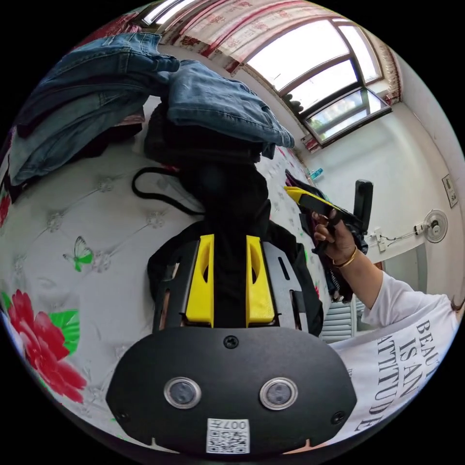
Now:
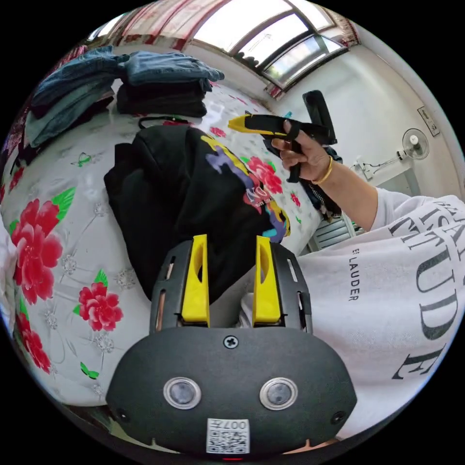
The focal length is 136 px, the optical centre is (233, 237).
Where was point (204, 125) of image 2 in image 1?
hidden
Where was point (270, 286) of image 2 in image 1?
moved
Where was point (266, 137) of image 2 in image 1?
[302, 210]
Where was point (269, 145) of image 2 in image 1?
[304, 221]
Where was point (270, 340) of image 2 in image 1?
on the gripper
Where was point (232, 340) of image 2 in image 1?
on the gripper
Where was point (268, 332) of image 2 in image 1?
on the gripper
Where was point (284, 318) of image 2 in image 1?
on the gripper
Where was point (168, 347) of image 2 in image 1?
on the gripper
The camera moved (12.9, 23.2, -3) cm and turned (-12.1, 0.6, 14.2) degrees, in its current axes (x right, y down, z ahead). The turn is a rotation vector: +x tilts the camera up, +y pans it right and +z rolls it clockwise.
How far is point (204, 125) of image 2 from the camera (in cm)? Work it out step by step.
In image 1: hidden, so can't triangulate
Estimated depth: about 43.9 cm
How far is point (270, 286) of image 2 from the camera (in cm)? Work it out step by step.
In image 1: it moved, so can't triangulate
Estimated depth: about 7.7 cm
